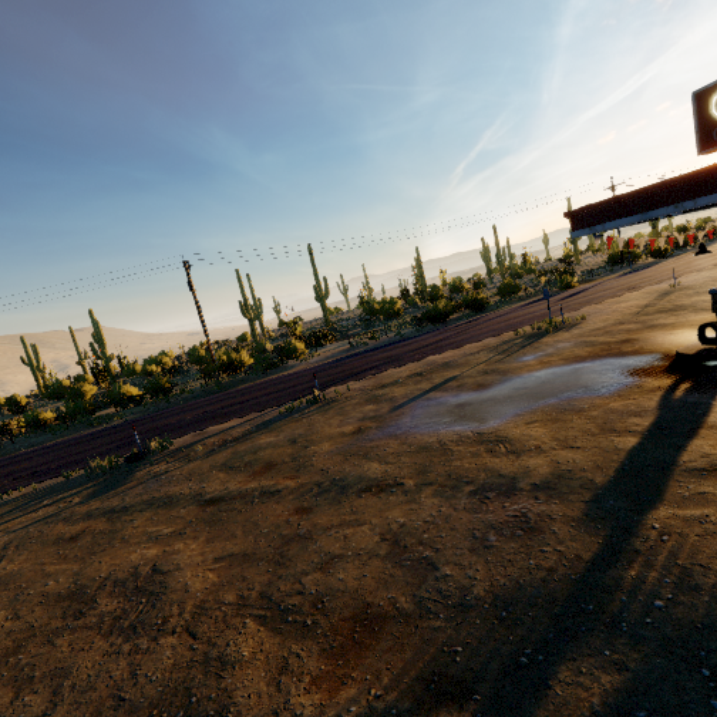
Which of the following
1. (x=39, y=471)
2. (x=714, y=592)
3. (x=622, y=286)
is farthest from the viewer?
(x=622, y=286)

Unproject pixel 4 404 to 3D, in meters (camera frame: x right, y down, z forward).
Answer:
(-39.27, 5.30, 54.17)

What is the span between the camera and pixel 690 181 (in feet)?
32.2

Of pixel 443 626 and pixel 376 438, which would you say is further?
pixel 376 438

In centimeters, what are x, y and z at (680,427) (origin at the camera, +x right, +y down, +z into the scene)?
(618, 133, 822)

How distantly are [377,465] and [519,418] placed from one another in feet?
12.1

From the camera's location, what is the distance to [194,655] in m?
5.87

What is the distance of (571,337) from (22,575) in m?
18.4

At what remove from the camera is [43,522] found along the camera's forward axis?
12384 millimetres

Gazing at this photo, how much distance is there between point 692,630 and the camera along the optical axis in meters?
4.12

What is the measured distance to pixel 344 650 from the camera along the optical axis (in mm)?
5260

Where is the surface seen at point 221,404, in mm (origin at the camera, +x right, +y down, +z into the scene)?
(-6500, 2260, 22391)

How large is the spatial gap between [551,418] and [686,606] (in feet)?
20.4

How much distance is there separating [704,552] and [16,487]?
1943 centimetres

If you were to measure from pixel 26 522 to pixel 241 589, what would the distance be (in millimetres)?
9049

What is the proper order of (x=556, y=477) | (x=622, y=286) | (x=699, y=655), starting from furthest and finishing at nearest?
(x=622, y=286), (x=556, y=477), (x=699, y=655)

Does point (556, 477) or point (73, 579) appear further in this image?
point (73, 579)

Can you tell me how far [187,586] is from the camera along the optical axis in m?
7.51

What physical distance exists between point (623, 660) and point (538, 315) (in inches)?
920

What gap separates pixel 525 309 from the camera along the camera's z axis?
29.5m

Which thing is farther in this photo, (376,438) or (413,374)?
(413,374)

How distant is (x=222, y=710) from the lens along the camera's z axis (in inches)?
193

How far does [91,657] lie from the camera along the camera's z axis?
21.0 feet
